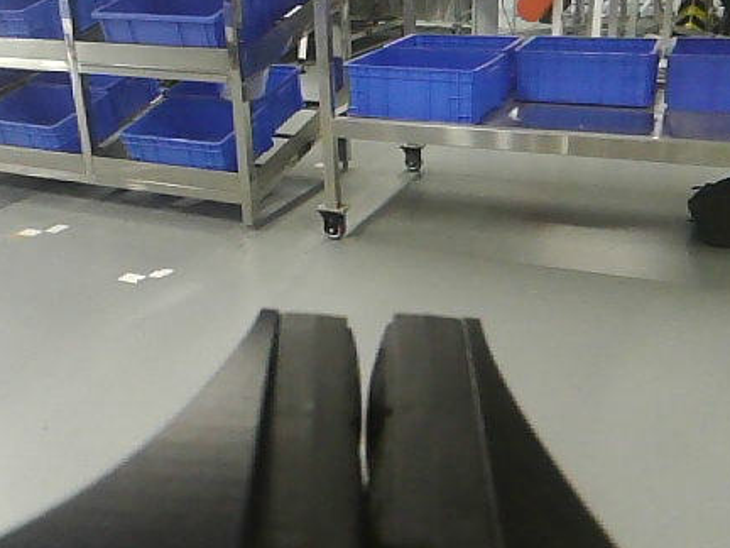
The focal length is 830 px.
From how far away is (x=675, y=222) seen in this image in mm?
2553

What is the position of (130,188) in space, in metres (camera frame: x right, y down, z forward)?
(-0.767, -0.278, 2.690)

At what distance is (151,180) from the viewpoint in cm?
264.6

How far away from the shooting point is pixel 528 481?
85 mm

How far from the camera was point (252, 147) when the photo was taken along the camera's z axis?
2.479 m

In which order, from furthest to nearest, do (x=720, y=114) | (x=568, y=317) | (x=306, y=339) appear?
(x=720, y=114)
(x=568, y=317)
(x=306, y=339)

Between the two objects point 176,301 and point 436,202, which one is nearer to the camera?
point 176,301

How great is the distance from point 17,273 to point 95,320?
40.4 cm

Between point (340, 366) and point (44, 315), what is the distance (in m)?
2.140

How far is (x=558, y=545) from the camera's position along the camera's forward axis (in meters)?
0.076

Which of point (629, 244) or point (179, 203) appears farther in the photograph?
point (179, 203)

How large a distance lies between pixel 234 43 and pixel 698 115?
132.7cm

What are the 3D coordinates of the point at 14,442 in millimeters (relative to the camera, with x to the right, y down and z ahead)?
(-674, 321, 1632)

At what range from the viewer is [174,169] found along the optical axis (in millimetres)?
2599

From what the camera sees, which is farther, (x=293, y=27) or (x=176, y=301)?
(x=293, y=27)

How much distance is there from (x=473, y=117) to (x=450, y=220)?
1.352 ft

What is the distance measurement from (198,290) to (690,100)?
1475mm

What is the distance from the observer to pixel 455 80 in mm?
2255

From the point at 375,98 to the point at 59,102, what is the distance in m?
1.339

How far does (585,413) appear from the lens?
1.684m

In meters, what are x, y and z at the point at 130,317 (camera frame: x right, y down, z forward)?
(-0.581, 0.106, 2.071)

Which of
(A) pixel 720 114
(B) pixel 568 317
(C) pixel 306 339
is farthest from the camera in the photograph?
(A) pixel 720 114

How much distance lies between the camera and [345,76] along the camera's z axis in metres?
2.911
